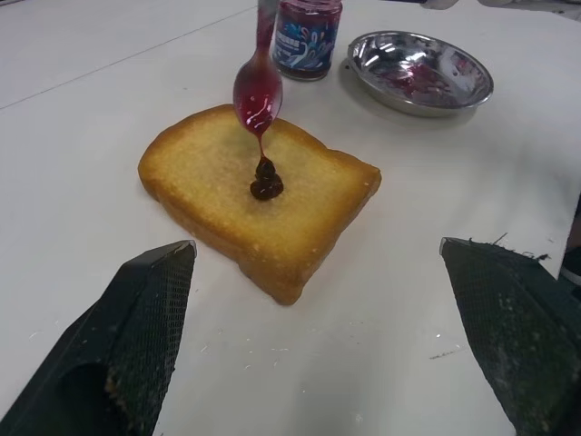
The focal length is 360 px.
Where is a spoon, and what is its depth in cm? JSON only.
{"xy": [259, 89], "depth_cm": 19.6}
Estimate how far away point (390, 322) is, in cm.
20.0
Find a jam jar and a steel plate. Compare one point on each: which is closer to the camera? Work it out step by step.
Jam jar: pixel (306, 34), depth ~ 30.1 cm
Steel plate: pixel (419, 72), depth ~ 37.1 cm
Compare the depths: 30.1 < 37.1
Closer to the camera: jam jar
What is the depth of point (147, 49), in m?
0.344
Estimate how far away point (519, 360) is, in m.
0.069
